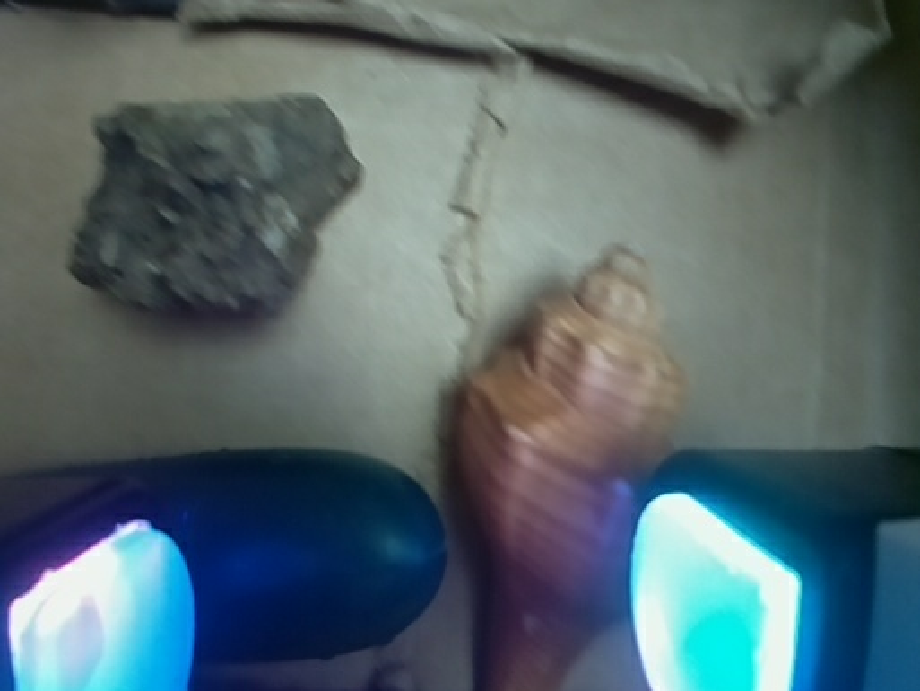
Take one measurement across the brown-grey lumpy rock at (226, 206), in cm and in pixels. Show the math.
Physical size ≈ 3.5 cm
Opposite edges: (85, 206), (338, 206)
Size in the image = 338 - 85 = 253 px
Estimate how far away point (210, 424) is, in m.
0.09
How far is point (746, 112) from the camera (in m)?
0.09
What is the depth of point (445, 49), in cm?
9.7
